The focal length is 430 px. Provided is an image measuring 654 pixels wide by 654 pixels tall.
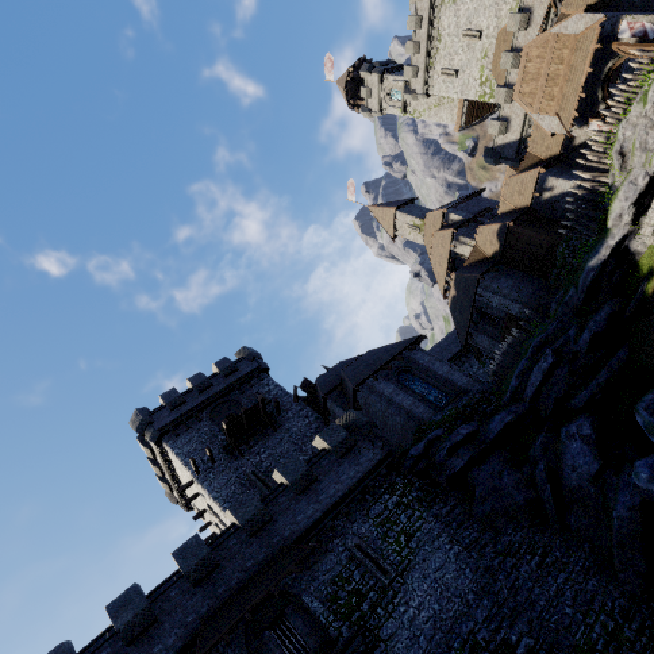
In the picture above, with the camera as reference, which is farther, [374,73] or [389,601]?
[374,73]

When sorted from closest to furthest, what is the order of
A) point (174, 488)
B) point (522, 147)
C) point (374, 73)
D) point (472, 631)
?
point (472, 631), point (174, 488), point (522, 147), point (374, 73)

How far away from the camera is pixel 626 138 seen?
20.1m

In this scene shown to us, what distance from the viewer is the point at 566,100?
90.6 ft

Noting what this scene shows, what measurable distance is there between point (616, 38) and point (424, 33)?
33550mm

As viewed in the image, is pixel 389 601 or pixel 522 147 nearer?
pixel 389 601

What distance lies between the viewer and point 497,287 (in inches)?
1214

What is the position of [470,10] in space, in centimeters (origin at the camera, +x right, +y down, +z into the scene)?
(1572, -3448, 4792)

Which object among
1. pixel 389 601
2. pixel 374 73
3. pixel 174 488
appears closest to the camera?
pixel 389 601

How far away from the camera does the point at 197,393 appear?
1381 inches

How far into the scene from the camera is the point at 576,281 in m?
23.2

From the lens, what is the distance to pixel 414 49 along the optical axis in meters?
53.5

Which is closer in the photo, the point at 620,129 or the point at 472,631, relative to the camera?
the point at 472,631

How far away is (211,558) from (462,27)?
57.1 m

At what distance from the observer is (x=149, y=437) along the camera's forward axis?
32.2 meters

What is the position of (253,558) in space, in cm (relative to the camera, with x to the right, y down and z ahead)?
(-332, 1050, 1929)

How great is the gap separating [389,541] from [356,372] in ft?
38.8

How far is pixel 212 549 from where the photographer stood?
19.6m

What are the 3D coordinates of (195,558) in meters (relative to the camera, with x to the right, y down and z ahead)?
(-5.81, 10.27, 18.89)

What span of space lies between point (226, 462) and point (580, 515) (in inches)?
852

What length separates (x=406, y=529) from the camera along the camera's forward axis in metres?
20.4

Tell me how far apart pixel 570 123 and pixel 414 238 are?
76.2ft

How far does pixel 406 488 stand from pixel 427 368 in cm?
902
